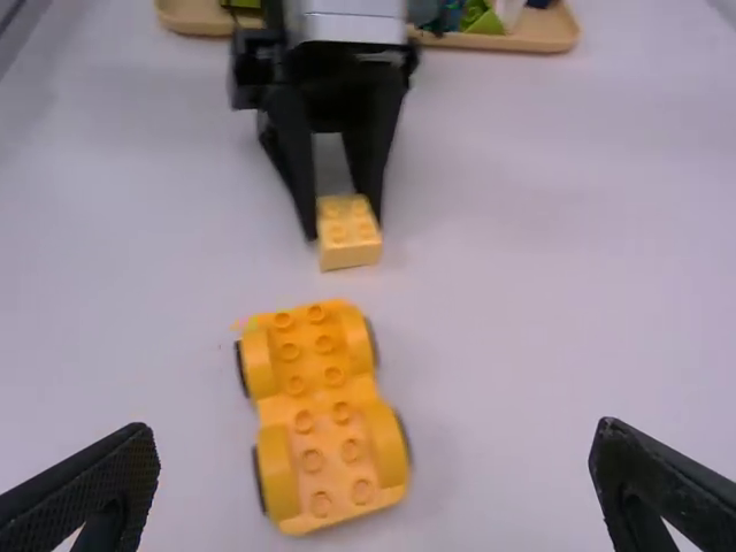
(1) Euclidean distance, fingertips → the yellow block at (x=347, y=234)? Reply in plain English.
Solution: The gap between the jaw tips and the yellow block at (x=347, y=234) is about 6.3in.
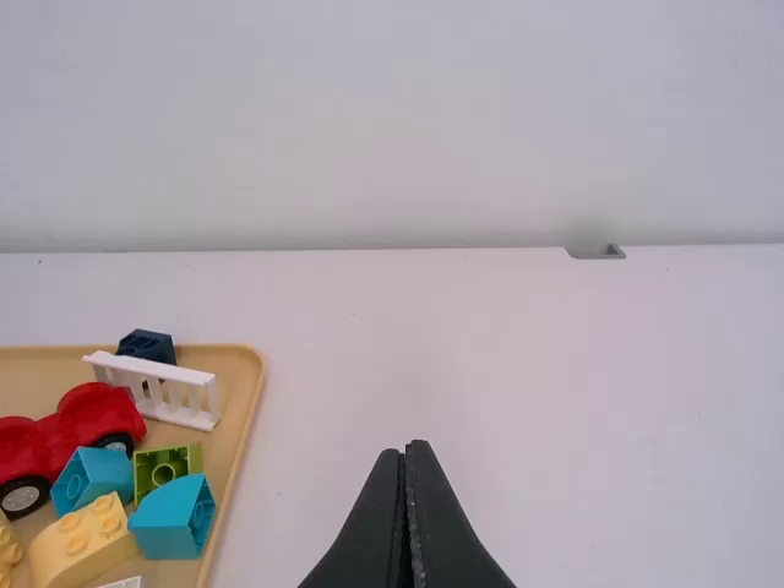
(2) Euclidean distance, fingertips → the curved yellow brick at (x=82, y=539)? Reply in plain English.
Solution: The gap between the jaw tips and the curved yellow brick at (x=82, y=539) is about 9.7in.
